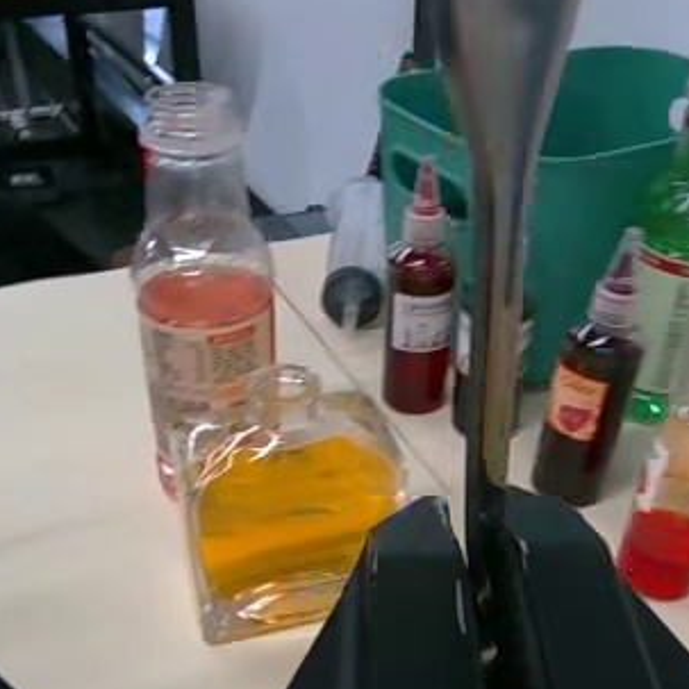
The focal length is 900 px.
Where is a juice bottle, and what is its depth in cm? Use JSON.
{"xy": [203, 260], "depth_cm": 37.2}
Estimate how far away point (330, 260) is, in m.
0.610
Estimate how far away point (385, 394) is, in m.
0.521
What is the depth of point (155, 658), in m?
0.369
